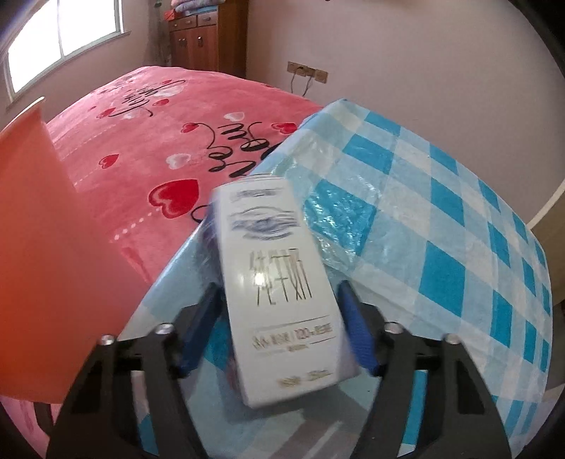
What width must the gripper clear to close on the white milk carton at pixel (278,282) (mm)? About 51 mm
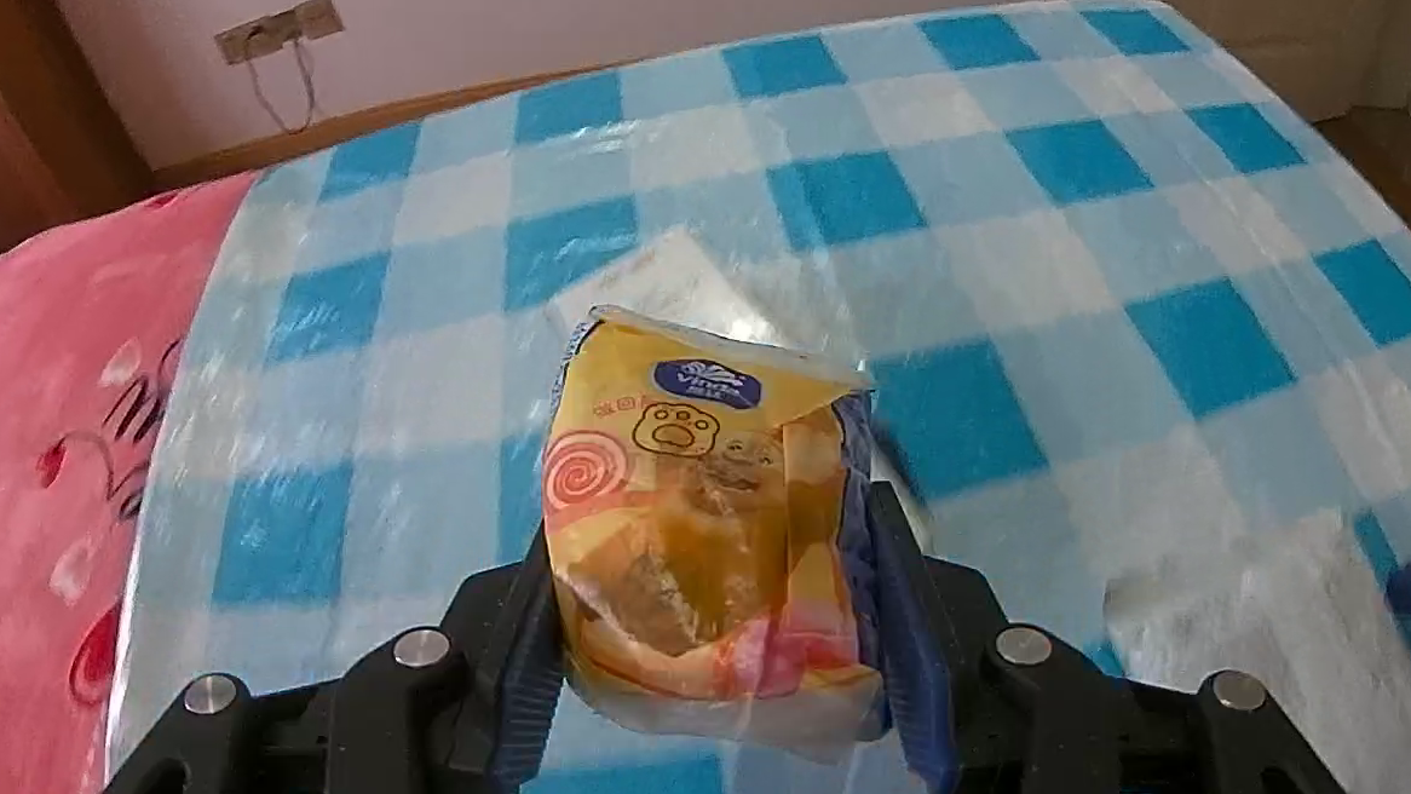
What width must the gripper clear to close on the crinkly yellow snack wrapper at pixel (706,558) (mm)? About 42 mm
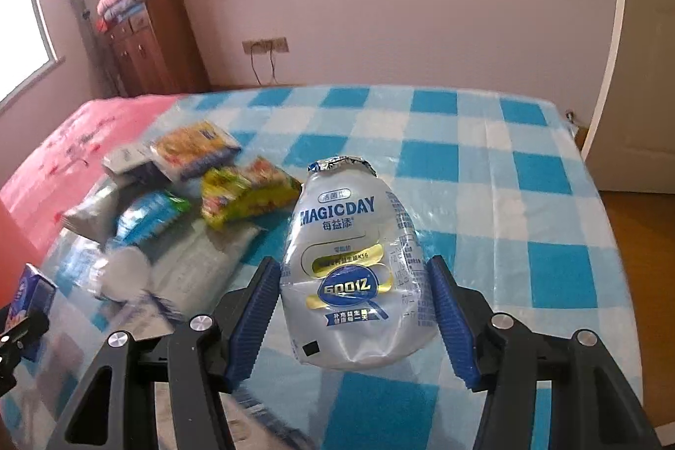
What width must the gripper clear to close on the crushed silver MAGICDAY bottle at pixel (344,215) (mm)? About 54 mm
